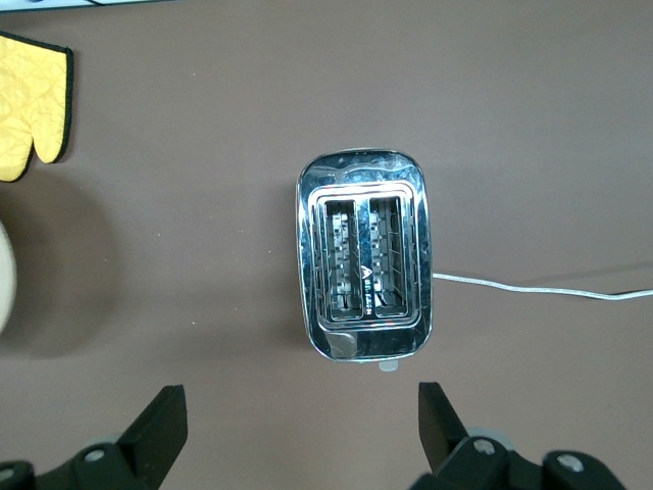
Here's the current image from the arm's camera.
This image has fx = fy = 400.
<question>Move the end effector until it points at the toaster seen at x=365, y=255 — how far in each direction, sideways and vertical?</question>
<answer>Move the gripper 5.6 cm to the right and 1.5 cm up.</answer>
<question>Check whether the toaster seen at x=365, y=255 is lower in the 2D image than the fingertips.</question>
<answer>No.</answer>
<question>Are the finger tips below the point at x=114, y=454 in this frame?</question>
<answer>No.</answer>
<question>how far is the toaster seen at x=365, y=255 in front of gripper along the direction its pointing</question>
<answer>That'd be 29.7 cm.</answer>
